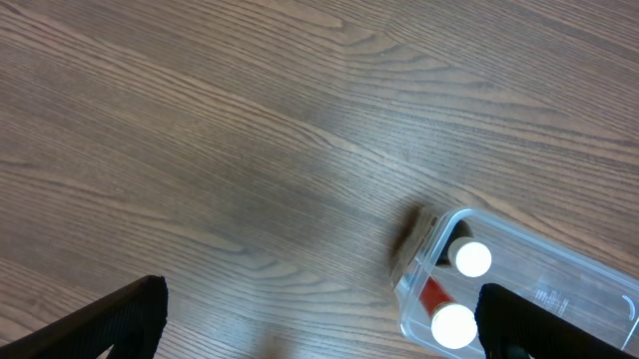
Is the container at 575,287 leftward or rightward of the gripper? My answer: right.
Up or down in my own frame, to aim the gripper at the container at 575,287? You'd move down.
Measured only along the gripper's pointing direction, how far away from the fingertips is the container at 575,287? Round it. I'd say 22 cm.
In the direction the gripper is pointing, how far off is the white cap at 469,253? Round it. Estimated 14 cm.
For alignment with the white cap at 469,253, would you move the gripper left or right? It's right for the white cap at 469,253.
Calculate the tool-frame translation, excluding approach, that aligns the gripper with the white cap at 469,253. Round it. Move the gripper 12 cm right and 10 cm down.
